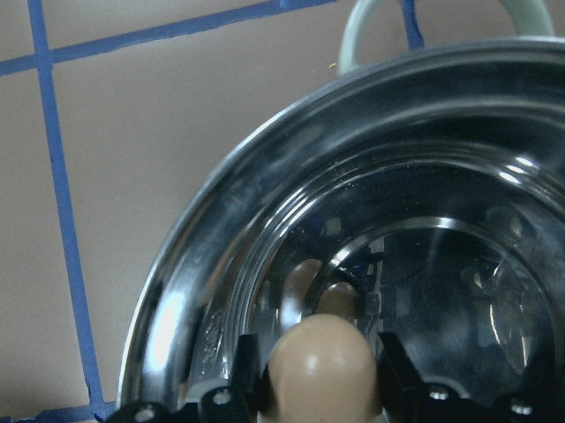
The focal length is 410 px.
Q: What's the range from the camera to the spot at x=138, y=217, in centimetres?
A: 26.6 cm
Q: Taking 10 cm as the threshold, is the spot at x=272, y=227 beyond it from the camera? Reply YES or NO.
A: YES
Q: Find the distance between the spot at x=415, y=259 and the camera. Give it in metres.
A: 0.211 m
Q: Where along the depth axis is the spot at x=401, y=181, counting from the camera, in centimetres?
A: 19.1 cm
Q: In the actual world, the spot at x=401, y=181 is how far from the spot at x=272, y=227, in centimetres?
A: 6.5 cm
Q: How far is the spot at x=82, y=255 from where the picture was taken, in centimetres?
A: 26.9 cm
